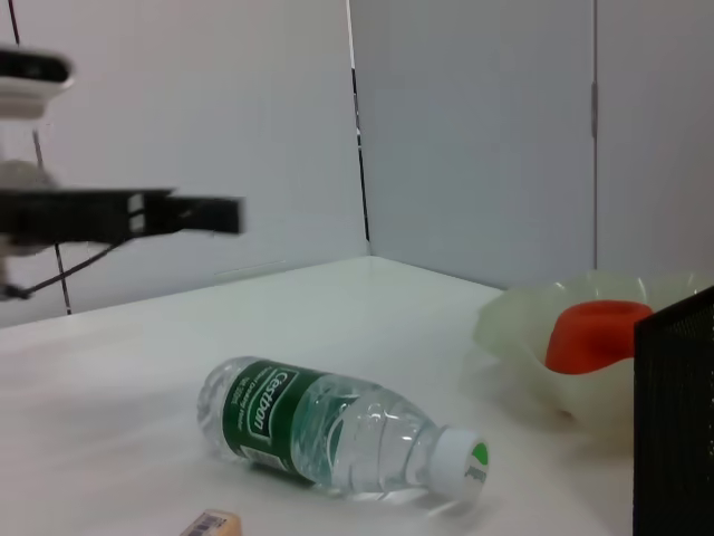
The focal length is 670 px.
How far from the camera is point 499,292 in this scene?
2.436 feet

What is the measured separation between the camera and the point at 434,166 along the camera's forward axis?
0.815 m

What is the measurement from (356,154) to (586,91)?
401mm

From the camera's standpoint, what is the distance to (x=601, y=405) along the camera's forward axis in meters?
0.385

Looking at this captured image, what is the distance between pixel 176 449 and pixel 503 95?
470 mm

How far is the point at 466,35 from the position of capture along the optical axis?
2.370 feet

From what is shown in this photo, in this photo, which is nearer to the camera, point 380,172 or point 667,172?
point 667,172

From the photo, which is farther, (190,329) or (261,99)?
(261,99)

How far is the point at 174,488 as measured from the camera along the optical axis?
0.394 m

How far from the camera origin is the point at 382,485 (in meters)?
0.348

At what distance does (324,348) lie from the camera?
609mm

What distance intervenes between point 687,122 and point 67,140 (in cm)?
64.7

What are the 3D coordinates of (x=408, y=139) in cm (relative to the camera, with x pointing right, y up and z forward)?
(5.6, 16.5, 84.9)

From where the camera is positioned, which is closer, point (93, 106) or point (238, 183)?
point (93, 106)

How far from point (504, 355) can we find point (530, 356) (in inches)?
1.27

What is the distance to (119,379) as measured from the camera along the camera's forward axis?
57.6cm

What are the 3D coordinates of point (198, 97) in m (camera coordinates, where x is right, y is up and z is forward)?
(-0.206, 0.213, 0.840)

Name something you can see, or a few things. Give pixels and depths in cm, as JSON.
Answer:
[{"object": "bottle", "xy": [336, 429], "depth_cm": 35.2}]
